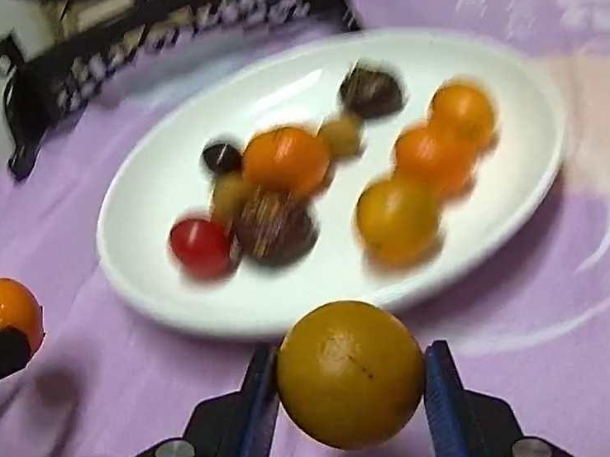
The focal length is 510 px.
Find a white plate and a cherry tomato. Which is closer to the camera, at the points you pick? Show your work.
White plate: pixel (162, 183), depth ≈ 30.5 cm
Cherry tomato: pixel (203, 249), depth ≈ 22.7 cm
Comparison: 22.7 < 30.5
Closer: cherry tomato
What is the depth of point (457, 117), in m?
0.251
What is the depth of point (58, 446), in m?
0.192
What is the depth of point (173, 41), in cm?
47.7
